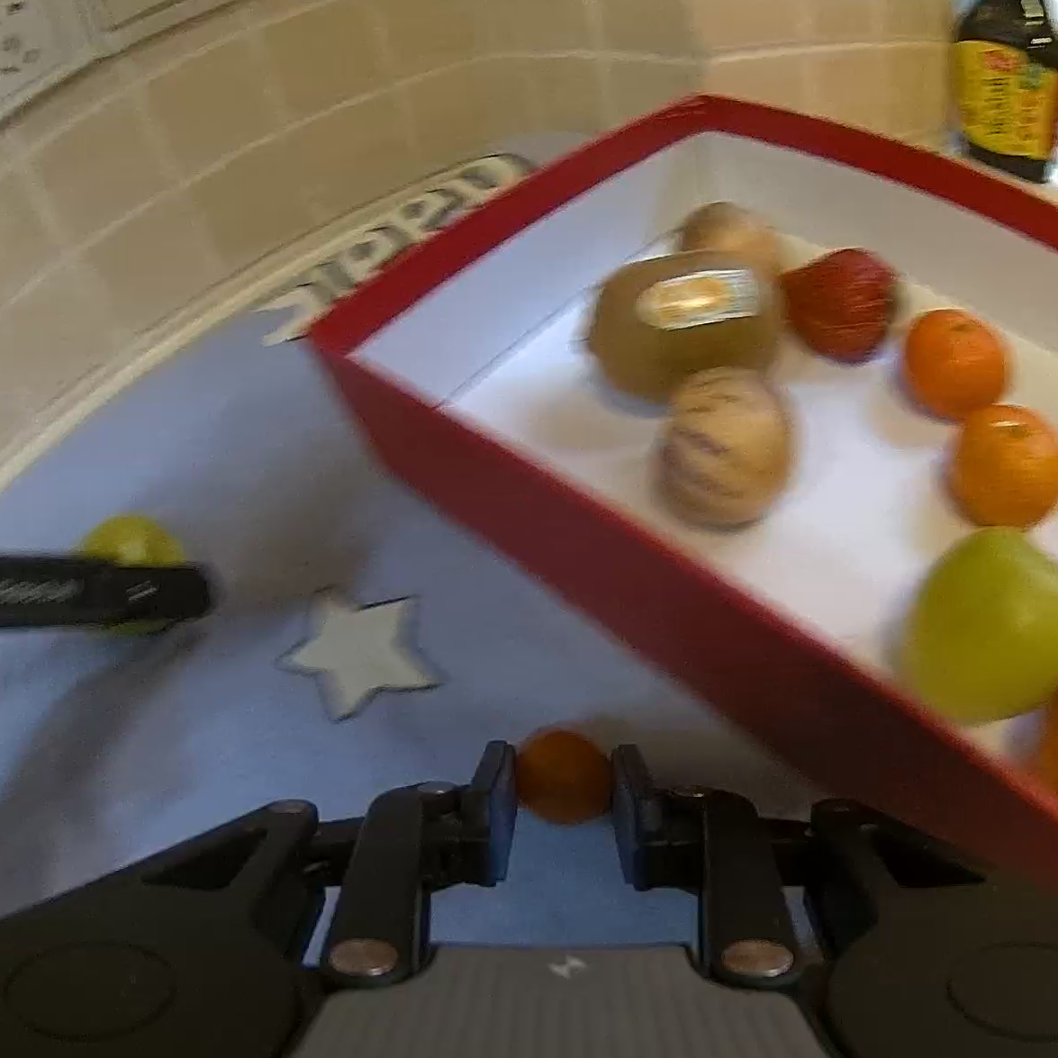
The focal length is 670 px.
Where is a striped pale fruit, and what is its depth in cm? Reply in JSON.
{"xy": [724, 447], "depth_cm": 17.0}
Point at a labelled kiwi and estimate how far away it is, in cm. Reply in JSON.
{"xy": [682, 321], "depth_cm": 18.7}
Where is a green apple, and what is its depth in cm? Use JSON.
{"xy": [997, 623], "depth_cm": 12.9}
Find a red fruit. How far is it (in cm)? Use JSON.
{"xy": [841, 299], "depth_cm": 20.6}
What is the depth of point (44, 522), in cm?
27.5
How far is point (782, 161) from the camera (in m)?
0.245
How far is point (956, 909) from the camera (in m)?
0.058
